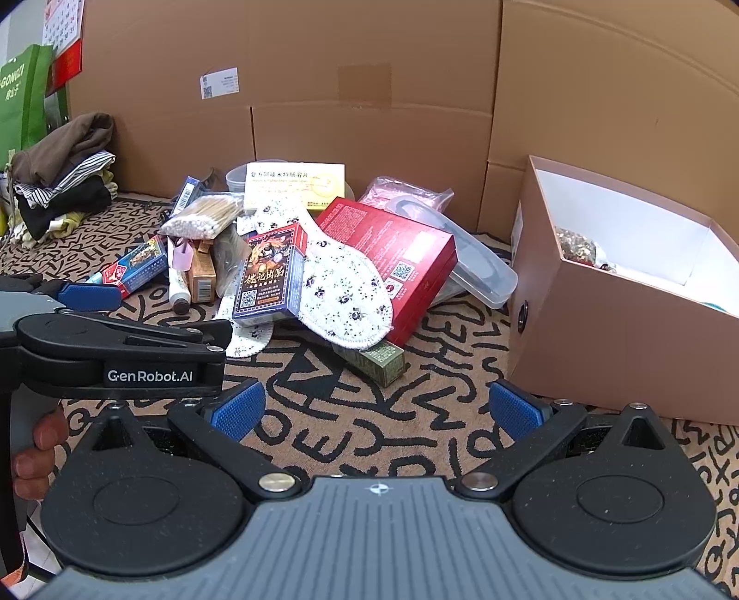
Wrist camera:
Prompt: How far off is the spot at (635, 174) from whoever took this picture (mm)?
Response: It's about 334 mm away.

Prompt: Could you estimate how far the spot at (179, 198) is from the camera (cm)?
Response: That's 37.6 cm.

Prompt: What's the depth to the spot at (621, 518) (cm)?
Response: About 3.8 cm.

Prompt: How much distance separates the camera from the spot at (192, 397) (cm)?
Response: Roughly 11.5 cm.

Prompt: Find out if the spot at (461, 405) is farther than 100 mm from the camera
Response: yes

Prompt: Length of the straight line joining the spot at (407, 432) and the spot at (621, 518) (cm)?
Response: About 19.0 cm, straight-line.

